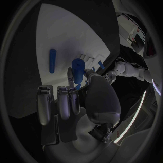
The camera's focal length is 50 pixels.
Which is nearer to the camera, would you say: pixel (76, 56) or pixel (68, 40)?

Looking at pixel (76, 56) and pixel (68, 40), the camera sits closer to pixel (68, 40).

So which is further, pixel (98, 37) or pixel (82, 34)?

Of pixel (98, 37) and pixel (82, 34), the more distant from the viewpoint is pixel (98, 37).

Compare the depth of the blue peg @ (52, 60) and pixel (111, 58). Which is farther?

Comparing pixel (111, 58) and the blue peg @ (52, 60), the more distant object is pixel (111, 58).

